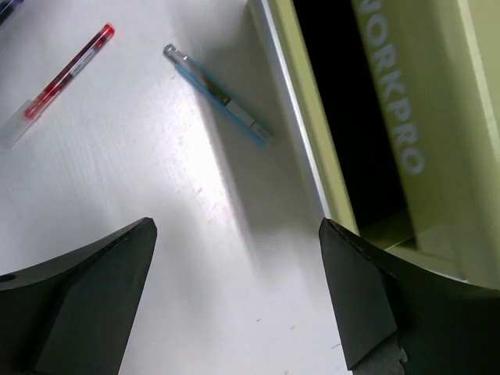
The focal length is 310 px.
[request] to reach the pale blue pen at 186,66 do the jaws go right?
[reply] No
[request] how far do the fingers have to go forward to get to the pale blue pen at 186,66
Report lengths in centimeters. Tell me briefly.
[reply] Something like 20.8 cm.
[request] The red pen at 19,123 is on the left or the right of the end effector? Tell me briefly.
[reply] left
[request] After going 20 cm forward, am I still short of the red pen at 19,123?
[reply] No
